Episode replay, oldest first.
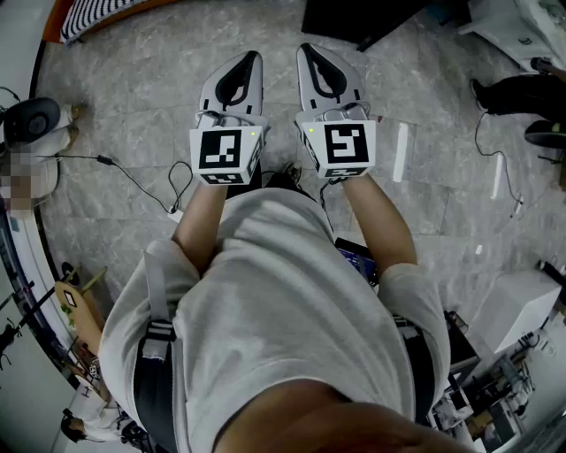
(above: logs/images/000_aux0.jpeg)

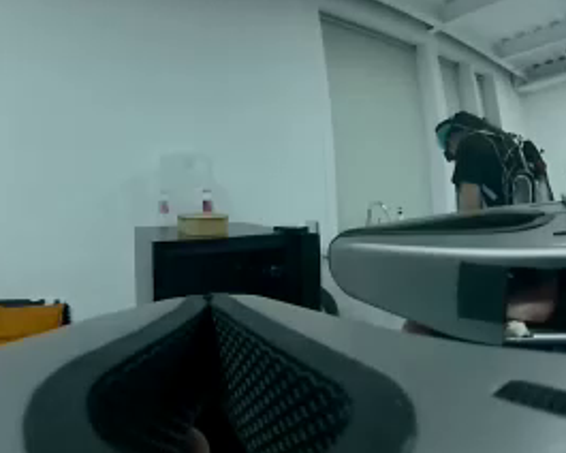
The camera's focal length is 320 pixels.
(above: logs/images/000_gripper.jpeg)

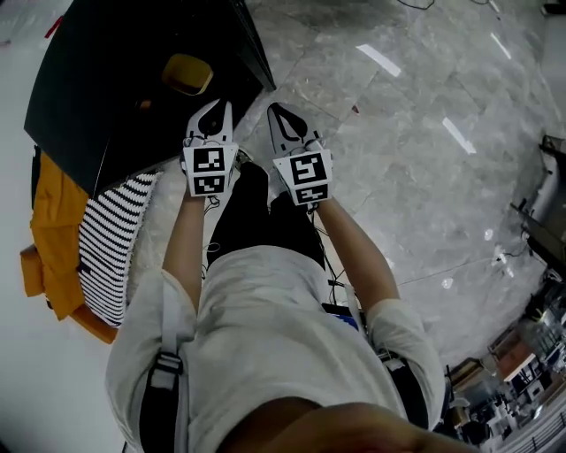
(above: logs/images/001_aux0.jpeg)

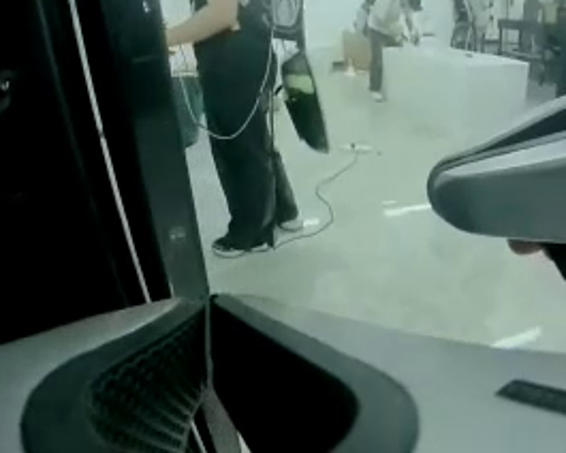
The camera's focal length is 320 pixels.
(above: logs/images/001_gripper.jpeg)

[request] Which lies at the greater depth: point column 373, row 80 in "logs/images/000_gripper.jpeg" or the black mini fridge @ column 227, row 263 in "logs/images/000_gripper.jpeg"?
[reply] point column 373, row 80 in "logs/images/000_gripper.jpeg"
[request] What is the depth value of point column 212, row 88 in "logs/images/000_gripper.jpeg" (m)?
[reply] 1.57 m
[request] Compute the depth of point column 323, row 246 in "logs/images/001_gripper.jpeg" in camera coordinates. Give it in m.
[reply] 1.51 m
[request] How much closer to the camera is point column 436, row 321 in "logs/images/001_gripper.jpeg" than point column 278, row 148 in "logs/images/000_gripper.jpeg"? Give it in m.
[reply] 0.70 m
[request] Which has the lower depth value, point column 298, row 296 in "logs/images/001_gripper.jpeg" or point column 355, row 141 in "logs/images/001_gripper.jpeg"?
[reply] point column 298, row 296 in "logs/images/001_gripper.jpeg"
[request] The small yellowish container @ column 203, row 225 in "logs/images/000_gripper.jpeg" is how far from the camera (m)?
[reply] 0.76 m
